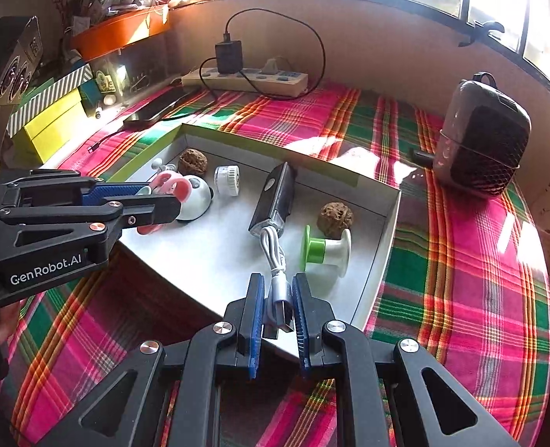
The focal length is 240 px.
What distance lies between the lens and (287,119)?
31.5 cm

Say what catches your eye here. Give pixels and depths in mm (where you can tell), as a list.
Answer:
- white USB cable (274, 255)
- black flashlight (274, 197): 177 mm

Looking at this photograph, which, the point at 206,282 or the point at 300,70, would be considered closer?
the point at 206,282

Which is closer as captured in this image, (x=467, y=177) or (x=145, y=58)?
(x=467, y=177)

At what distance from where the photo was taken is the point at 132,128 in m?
0.321

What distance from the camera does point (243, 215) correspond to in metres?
0.204

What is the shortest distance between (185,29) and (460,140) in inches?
24.65

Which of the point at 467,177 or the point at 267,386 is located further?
the point at 467,177

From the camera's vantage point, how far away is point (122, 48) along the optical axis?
33.2cm

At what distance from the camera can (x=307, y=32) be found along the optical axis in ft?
1.180

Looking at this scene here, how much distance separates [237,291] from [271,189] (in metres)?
0.083

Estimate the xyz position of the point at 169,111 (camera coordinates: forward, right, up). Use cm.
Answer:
(34.4, -17.7, 18.9)

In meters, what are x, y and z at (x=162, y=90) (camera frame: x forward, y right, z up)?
(0.444, -0.260, 0.304)

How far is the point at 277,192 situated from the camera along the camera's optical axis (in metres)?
0.180

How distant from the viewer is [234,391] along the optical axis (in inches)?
4.73

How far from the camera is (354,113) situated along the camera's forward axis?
13.23 inches

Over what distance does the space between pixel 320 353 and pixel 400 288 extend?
0.404ft

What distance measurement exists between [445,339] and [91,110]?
2.469ft
